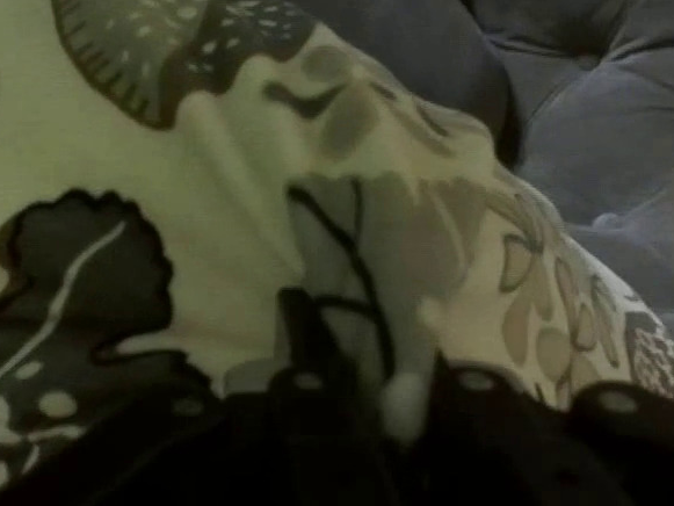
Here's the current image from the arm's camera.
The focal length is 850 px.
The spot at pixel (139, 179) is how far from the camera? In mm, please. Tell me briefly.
The spot at pixel (139, 179) appears at a camera distance of 159mm.

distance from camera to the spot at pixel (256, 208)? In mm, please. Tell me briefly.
The spot at pixel (256, 208) lies at roughly 157mm from the camera.

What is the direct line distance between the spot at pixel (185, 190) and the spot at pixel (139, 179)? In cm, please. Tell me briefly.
As the crow flies, the spot at pixel (185, 190) to the spot at pixel (139, 179) is 0.9cm.

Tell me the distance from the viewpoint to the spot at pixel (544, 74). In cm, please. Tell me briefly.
Measured from the camera, the spot at pixel (544, 74) is 82.7cm away.

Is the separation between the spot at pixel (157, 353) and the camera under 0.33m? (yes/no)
Yes.

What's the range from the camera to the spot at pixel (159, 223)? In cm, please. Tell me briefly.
The spot at pixel (159, 223) appears at a camera distance of 15.7cm.

